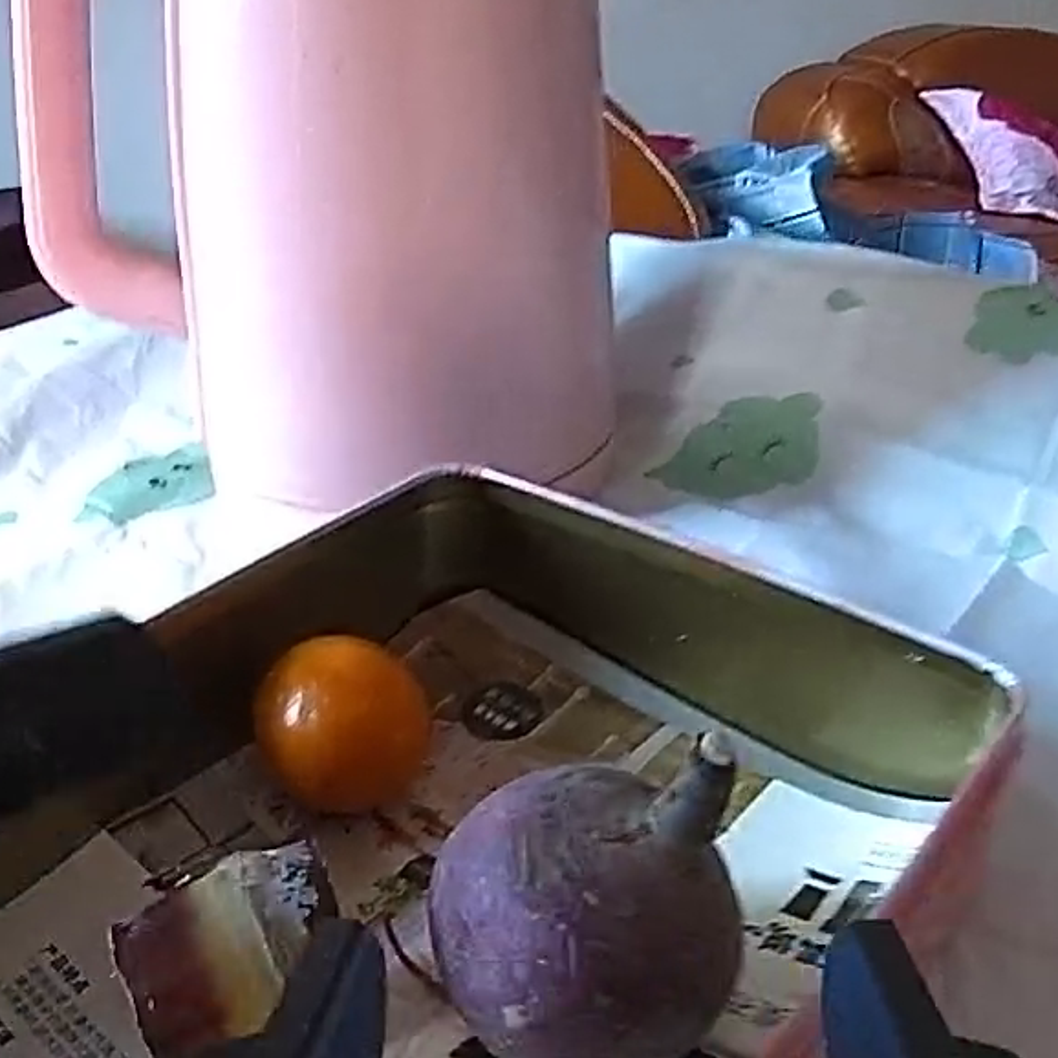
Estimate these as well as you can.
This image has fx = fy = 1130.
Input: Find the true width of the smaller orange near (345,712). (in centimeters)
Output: 3.5 centimeters
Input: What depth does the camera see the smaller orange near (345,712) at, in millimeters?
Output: 217 millimeters
